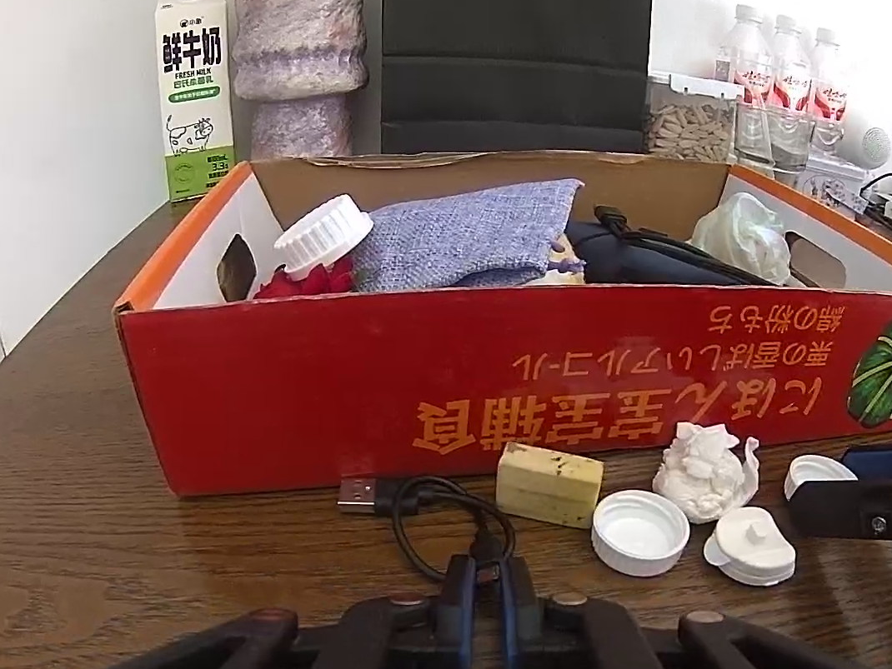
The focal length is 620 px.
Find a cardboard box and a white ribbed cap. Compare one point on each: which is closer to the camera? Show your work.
Cardboard box: pixel (296, 392), depth ≈ 17.7 cm
White ribbed cap: pixel (333, 227), depth ≈ 22.5 cm
Comparison: 17.7 < 22.5
Answer: cardboard box
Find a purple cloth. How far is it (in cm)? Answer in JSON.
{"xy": [491, 235], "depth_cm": 23.1}
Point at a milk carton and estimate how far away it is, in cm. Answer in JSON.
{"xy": [190, 12], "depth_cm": 44.7}
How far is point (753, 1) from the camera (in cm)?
57.5
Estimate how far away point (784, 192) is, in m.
0.338
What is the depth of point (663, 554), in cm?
17.4
